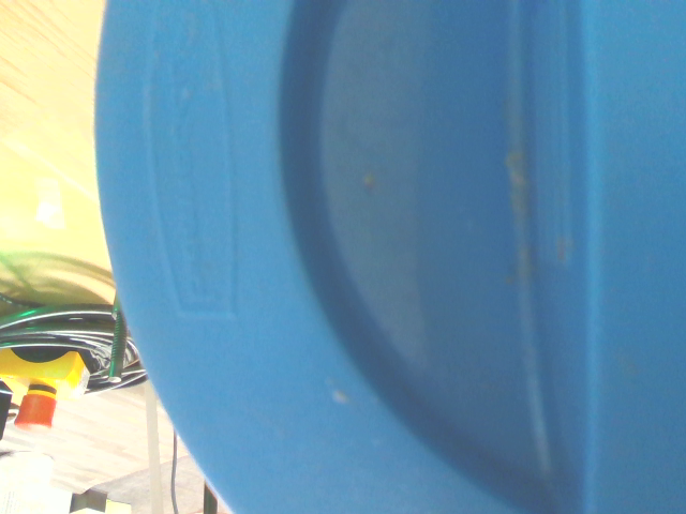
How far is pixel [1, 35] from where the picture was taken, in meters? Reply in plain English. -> Pixel [1, 35] lies at roughly 0.316 m from the camera.
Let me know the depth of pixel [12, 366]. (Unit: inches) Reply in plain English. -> The range from the camera to pixel [12, 366] is 24.5 in.
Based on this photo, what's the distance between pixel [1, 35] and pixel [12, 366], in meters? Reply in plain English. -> Straight-line distance, pixel [1, 35] to pixel [12, 366]: 0.402 m.
